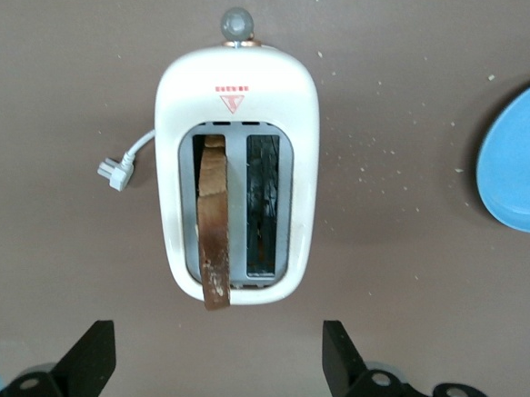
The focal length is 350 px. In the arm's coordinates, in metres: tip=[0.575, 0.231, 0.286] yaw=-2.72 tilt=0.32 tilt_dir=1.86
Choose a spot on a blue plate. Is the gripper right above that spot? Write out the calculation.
Blue plate: pixel (505, 153)
Where the gripper would land: (230, 249)
Error right in the picture ≈ 0.314 m
Error up in the picture ≈ -0.004 m
Picture right, in the arm's axes = (cos(yaw), sin(yaw)) = (cos(-2.72), sin(-2.72)) = (-0.912, -0.409)
Picture up, in the arm's axes = (-sin(yaw), cos(yaw)) = (0.409, -0.912)
Move = error right · picture right + error up · picture up = 0.314 · (-0.912, -0.409) + (-0.004) · (0.409, -0.912) = (-0.288, -0.125) m
Target = tip + move = (0.575, 0.231) + (-0.288, -0.125) = (0.287, 0.106) m
Distance to move = √((-0.288)² + (-0.125)²) = 0.314 m
Lined up (within 0.02 m)? 0.314 ≥ 0.02, so no
